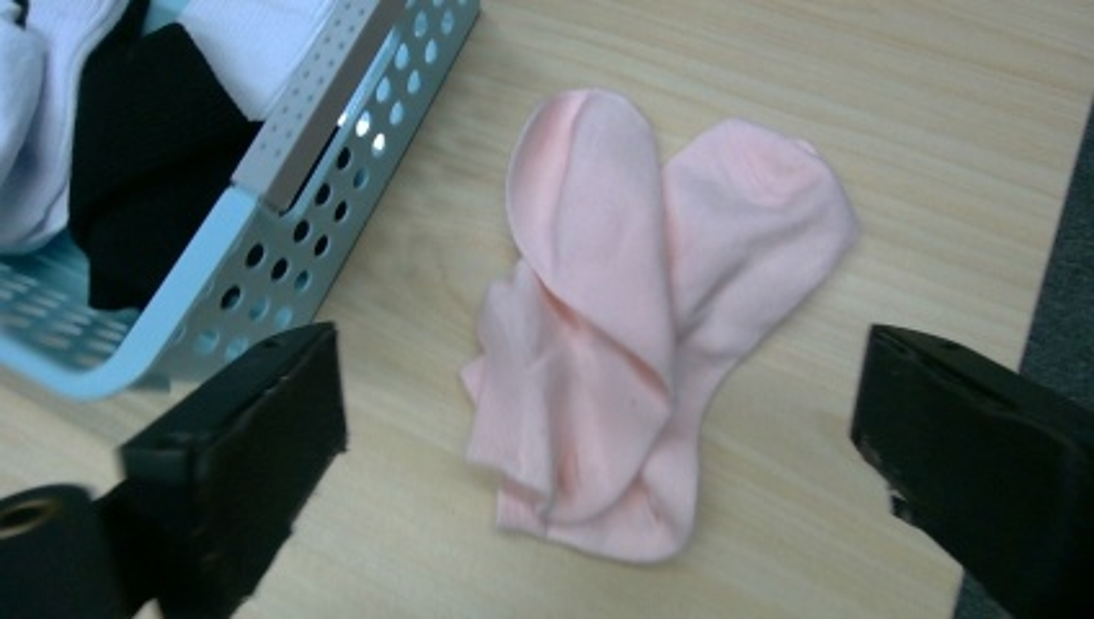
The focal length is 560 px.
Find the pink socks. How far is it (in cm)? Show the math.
Position in the image: (646, 310)
Endpoints: (594, 554), (698, 139)
Apparent span = √((698 - 594)² + (554 - 139)²) = 428 px
True span ≈ 16.4 cm
Depth = focal length · true span / apparent span = 560 · 16.4 / 428 = 21.5 cm
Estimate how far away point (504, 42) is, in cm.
24.8
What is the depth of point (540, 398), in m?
0.209
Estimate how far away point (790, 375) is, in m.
0.203
